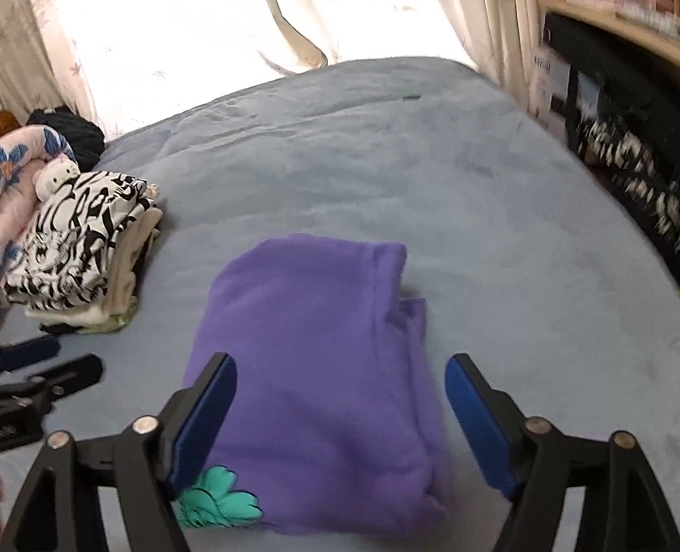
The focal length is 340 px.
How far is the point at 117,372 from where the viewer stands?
397 mm

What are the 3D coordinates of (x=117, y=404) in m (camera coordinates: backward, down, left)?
(-0.361, 0.180, 0.307)

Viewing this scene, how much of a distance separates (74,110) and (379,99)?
1305mm

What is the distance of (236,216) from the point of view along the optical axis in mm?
566

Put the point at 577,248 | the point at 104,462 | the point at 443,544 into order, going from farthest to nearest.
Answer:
the point at 577,248 → the point at 443,544 → the point at 104,462

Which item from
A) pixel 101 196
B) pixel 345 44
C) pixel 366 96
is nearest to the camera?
pixel 101 196

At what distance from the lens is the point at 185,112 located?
3.456 feet

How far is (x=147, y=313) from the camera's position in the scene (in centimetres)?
45.8

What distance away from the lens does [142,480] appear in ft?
0.180

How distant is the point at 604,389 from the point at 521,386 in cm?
10.2

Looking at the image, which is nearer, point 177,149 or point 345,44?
point 177,149

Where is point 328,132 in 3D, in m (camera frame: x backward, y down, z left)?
(-0.672, -0.307, 0.026)

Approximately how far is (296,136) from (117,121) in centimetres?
96.5

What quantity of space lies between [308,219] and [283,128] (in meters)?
0.354

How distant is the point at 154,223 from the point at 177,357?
0.970 feet

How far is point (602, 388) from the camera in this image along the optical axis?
25.7 cm

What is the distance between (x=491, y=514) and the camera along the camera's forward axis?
0.220m

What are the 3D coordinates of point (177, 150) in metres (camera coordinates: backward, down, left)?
(-0.817, -0.352, 0.462)

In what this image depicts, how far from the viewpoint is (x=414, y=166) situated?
0.543 metres

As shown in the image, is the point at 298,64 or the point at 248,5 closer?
the point at 248,5

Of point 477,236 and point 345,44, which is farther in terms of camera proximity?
point 345,44

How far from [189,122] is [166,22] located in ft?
1.404

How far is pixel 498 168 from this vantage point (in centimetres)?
49.5
